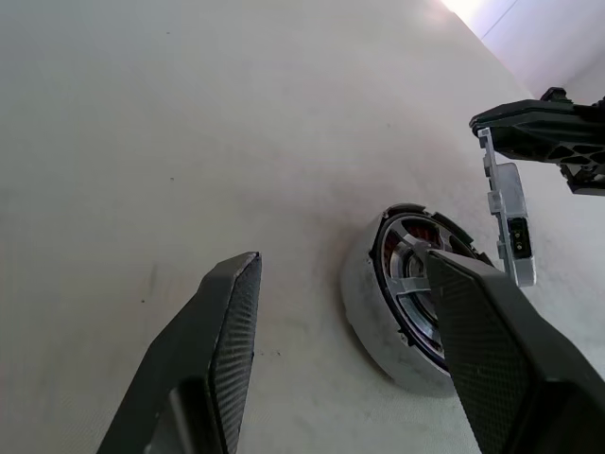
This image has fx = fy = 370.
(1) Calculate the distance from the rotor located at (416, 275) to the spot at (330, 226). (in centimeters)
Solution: approximately 5.3 centimeters
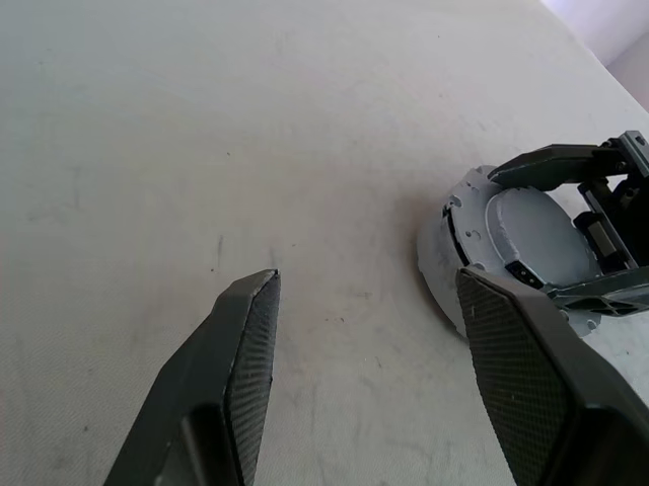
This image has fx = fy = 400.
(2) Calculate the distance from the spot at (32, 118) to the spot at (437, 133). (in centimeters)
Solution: approximately 21.1 centimeters
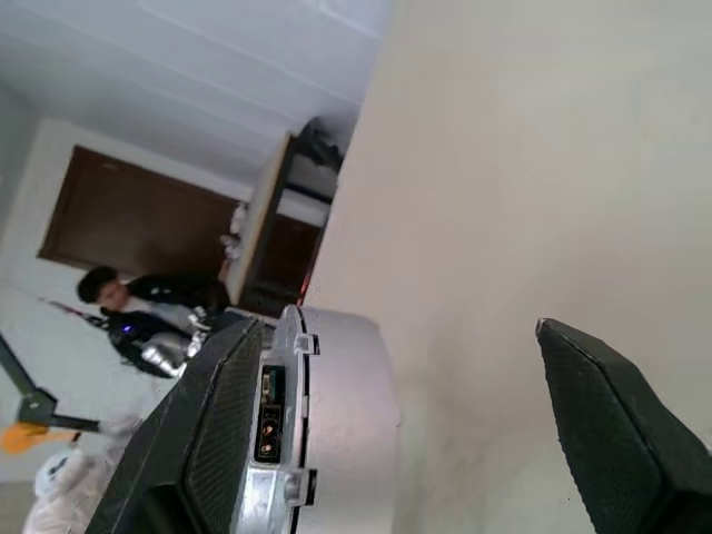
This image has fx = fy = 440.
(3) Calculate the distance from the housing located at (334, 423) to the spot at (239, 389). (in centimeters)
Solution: approximately 5.5 centimeters
